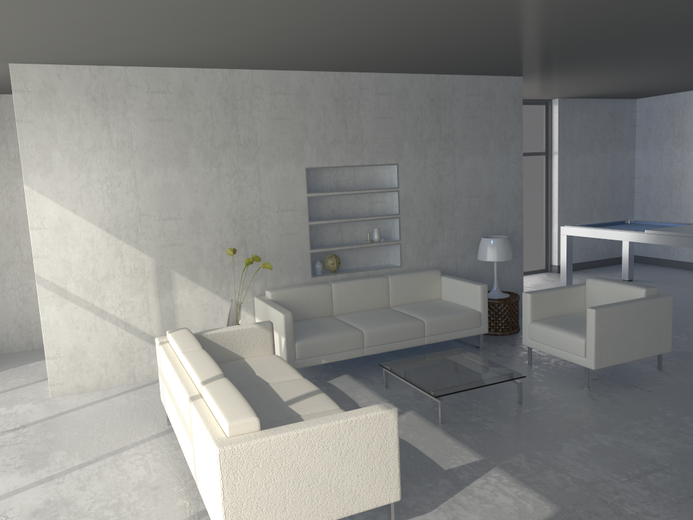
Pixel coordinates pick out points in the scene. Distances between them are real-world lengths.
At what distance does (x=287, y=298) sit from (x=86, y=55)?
7.76 ft

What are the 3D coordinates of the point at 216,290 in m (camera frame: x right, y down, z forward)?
(-1.10, 0.26, 5.09)

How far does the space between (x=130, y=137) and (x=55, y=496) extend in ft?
8.78

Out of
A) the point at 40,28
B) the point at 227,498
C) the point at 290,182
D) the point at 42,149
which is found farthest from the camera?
the point at 290,182

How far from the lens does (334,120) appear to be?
5360mm

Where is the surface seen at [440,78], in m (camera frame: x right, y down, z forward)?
(0.91, -1.74, 5.76)

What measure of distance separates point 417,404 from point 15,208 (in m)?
4.34

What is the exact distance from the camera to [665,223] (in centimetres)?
729

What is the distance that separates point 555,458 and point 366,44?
295 cm

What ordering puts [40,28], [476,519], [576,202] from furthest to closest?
[576,202] > [40,28] > [476,519]

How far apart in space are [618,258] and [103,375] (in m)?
7.68

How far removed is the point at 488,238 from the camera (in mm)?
5728

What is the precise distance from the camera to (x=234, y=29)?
3614 millimetres

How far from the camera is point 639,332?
4370 millimetres

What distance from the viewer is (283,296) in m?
5.09

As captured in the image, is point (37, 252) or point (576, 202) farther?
point (576, 202)

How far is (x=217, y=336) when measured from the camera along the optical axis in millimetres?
4085

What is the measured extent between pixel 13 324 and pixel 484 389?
4.59 meters

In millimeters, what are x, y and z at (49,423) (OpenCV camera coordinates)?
(-2054, 1129, 4145)

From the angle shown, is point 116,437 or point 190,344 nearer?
point 190,344

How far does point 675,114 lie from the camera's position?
28.0 feet

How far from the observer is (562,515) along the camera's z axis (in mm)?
2781

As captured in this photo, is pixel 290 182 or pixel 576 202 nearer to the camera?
pixel 290 182
